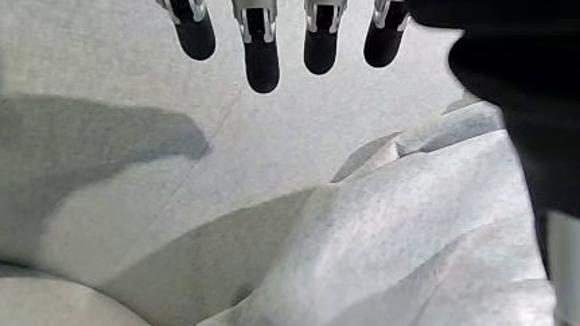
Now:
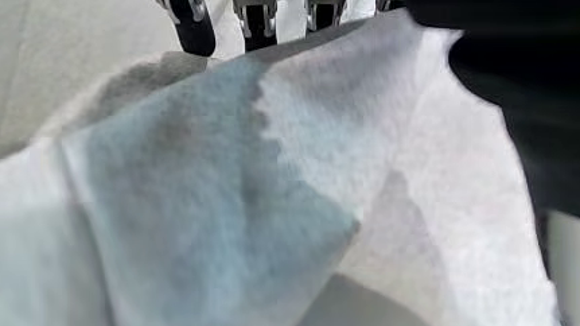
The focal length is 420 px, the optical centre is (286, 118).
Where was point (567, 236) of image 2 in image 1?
on the gripper
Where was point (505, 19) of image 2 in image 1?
on the gripper
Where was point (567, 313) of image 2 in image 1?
on the gripper
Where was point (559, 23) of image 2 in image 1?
on the gripper
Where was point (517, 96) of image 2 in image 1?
on the gripper
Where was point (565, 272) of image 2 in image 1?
on the gripper
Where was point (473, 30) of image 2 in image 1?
on the gripper
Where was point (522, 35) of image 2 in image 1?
on the gripper
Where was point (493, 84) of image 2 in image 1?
on the gripper
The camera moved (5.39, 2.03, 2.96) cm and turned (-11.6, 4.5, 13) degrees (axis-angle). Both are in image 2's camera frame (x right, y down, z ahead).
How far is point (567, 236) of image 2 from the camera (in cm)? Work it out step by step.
Same point in image 1: it moves with the camera, so can't triangulate
Depth ≈ 6.9 cm
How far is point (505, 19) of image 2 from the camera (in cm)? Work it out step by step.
Same point in image 1: it moves with the camera, so can't triangulate
Depth ≈ 5.5 cm
